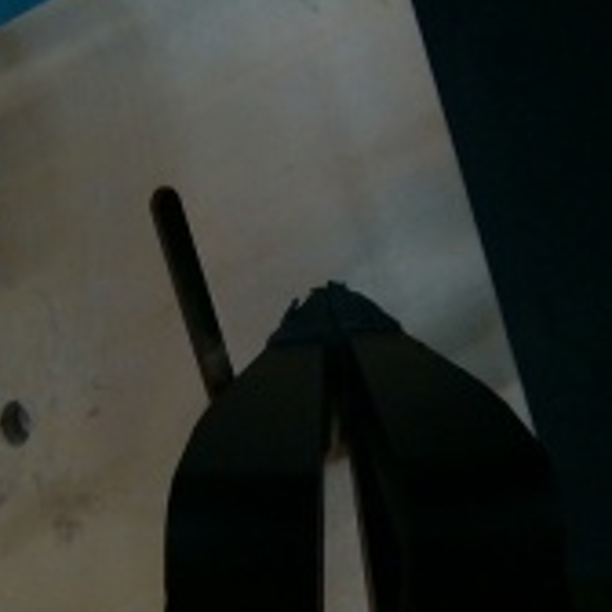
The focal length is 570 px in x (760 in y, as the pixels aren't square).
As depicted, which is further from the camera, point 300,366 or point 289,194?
point 289,194

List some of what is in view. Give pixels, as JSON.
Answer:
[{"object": "wooden box", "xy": [162, 191]}]

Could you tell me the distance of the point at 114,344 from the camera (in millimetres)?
152

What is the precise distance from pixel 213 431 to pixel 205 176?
0.251 feet

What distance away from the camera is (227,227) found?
0.495ft

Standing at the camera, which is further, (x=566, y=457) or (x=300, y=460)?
(x=566, y=457)

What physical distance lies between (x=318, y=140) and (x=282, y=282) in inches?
1.18

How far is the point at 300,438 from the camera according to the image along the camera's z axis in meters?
0.084

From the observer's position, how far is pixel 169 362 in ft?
0.502

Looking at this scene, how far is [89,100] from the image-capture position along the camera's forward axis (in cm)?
14.6

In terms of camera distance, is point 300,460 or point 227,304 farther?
point 227,304

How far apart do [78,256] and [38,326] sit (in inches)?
0.69

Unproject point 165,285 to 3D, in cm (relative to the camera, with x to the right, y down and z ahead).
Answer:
(-3.7, -0.4, 15.1)

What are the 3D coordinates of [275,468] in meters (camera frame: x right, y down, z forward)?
(-0.004, 0.016, 0.078)

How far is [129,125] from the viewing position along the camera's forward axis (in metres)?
0.147

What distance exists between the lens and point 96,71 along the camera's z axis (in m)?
0.145

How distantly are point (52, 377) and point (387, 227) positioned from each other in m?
0.094

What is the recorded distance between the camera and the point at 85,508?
155mm
